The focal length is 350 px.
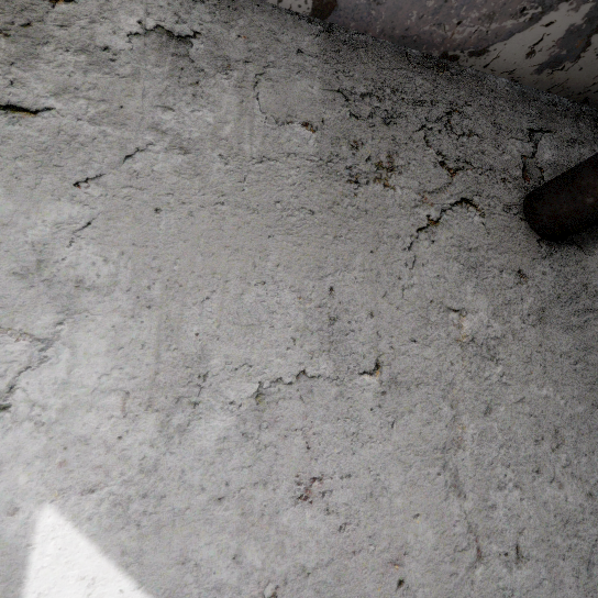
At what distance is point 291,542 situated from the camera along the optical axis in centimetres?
224

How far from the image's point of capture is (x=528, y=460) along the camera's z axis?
9.66 ft

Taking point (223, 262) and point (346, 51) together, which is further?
point (346, 51)

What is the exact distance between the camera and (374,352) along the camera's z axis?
2.76m

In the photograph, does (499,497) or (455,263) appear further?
(455,263)

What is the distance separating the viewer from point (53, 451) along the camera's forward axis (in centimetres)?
198

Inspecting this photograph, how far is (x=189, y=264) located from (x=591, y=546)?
153 inches

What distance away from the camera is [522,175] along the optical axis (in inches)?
151

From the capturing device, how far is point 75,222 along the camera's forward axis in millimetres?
2323

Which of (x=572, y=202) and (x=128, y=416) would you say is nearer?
(x=128, y=416)

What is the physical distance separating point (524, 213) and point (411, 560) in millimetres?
3313

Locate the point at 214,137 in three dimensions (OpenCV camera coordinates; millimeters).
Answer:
(-683, -1299, 2813)

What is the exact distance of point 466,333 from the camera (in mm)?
3079

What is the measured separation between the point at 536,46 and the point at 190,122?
3.76 meters

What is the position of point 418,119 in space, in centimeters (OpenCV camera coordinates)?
(119, -181, 357)

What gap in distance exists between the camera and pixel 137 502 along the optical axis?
2042 mm

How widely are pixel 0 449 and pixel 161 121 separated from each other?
2.43 metres

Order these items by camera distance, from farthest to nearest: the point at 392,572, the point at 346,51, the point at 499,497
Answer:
1. the point at 346,51
2. the point at 499,497
3. the point at 392,572

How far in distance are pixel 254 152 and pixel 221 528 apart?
272 centimetres

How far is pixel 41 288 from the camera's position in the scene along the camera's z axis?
216cm

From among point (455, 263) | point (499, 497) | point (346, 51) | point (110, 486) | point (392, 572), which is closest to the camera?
point (110, 486)

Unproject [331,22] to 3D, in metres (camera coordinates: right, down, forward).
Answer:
(0.32, -2.79, 3.55)

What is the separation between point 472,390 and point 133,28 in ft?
13.4
